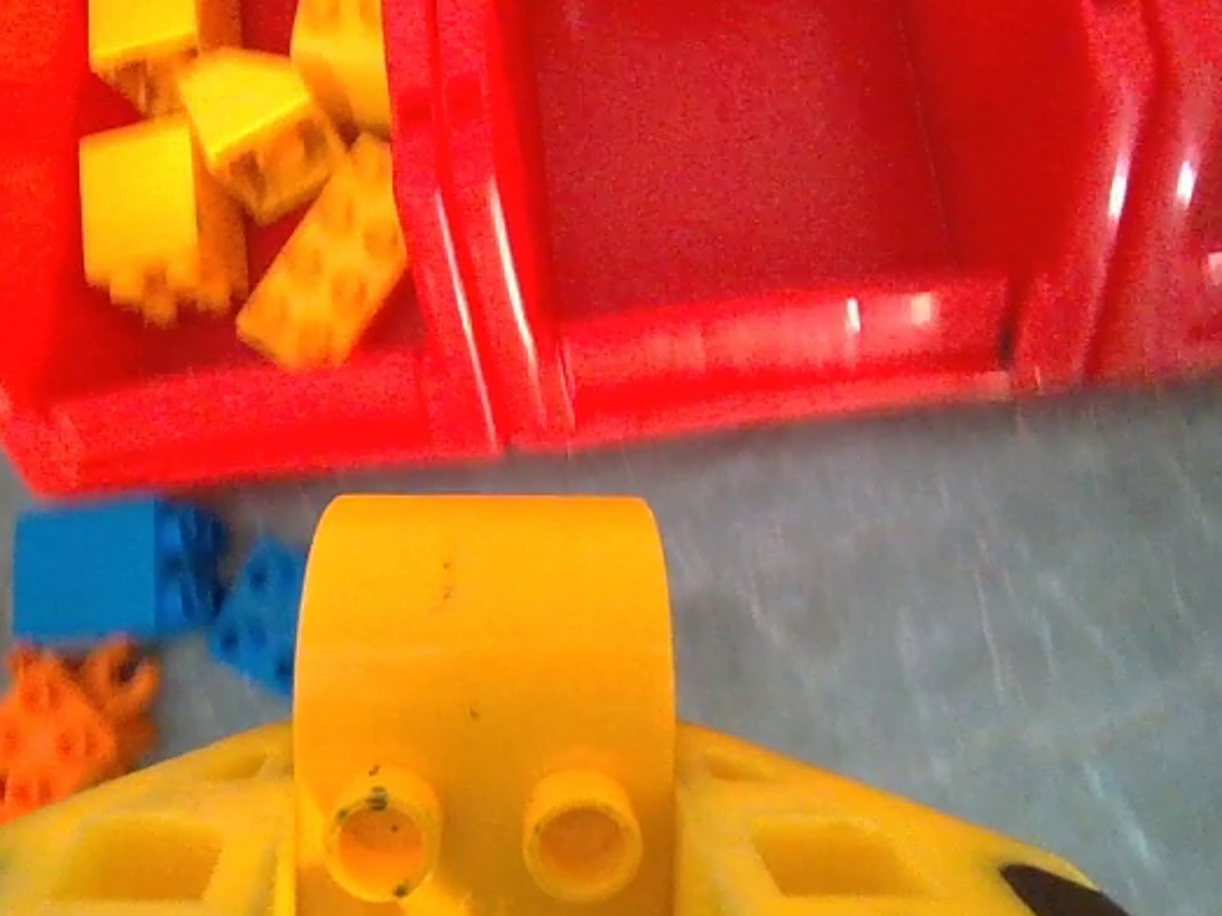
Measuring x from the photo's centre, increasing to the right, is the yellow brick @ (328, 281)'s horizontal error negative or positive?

Negative

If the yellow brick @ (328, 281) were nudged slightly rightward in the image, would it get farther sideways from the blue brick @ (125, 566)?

Yes

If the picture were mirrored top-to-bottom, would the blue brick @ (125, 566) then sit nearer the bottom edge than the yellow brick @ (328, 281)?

No

